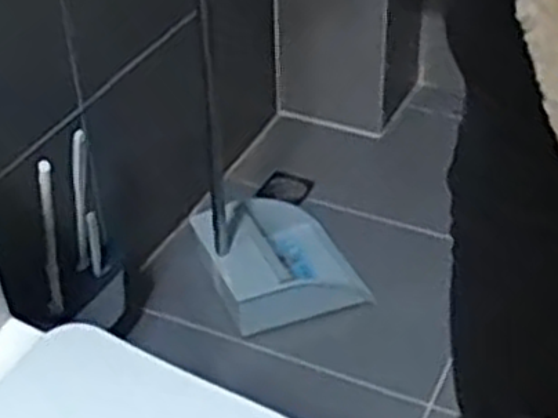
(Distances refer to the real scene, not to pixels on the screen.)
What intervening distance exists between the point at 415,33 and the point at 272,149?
1.410ft

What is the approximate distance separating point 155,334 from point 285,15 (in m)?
0.772

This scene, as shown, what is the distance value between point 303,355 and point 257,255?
0.277 meters

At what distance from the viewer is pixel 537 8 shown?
0.212m

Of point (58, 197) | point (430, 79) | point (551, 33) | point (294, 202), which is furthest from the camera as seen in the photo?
point (430, 79)

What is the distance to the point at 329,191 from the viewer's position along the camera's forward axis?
195.8cm

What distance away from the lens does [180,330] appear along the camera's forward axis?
1.646 meters

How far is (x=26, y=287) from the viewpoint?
1.391 metres

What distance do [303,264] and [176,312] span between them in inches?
11.14

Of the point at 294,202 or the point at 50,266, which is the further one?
the point at 294,202

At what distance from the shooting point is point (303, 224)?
1869 mm

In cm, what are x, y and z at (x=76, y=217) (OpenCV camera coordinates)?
(-30.3, 1.2, 144.3)

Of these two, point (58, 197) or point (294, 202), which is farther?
point (294, 202)

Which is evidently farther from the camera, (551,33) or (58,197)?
(58,197)

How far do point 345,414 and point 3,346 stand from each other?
888 mm

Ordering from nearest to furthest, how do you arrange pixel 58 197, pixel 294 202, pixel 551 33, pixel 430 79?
pixel 551 33
pixel 58 197
pixel 294 202
pixel 430 79

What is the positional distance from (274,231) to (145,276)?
0.837 feet

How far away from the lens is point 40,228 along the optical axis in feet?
4.474

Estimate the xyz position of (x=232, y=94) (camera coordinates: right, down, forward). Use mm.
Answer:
(-96, -238, 1989)

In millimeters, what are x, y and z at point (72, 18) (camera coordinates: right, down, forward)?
(-335, -309, 1557)

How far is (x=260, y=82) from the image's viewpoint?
2.035 m

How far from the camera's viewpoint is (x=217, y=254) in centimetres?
168.4

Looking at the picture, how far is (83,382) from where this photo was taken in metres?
0.961
